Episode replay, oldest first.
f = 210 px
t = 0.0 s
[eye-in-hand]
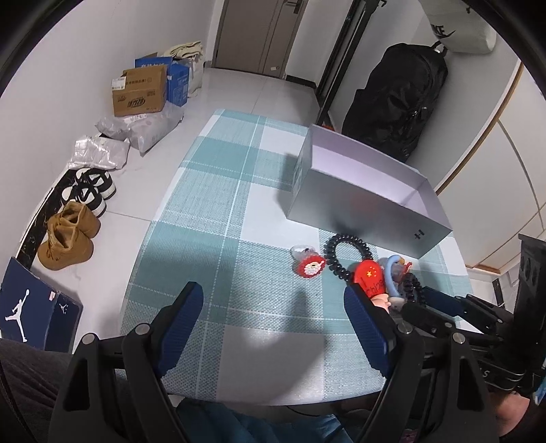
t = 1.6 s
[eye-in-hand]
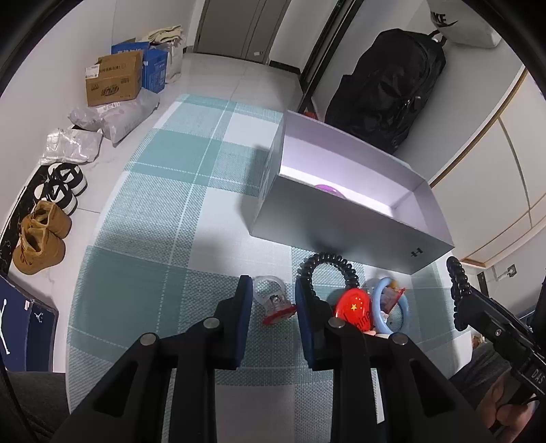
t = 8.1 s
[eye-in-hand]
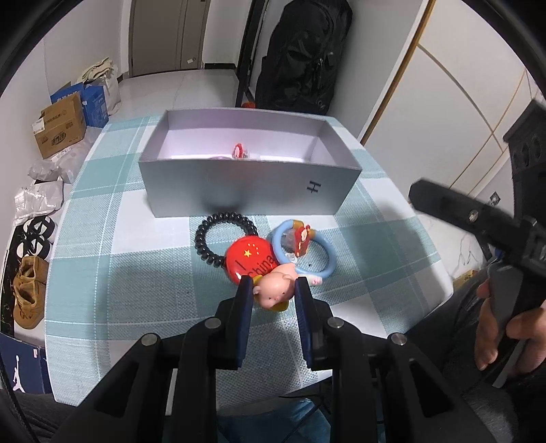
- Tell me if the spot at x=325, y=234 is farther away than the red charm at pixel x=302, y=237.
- Yes.
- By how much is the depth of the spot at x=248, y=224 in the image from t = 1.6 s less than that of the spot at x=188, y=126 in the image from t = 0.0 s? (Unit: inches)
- 32.3 inches.
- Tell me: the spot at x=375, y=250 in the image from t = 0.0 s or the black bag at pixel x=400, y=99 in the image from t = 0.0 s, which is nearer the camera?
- The spot at x=375, y=250 in the image from t = 0.0 s.
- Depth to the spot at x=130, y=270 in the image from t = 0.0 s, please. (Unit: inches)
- 20.4 inches.
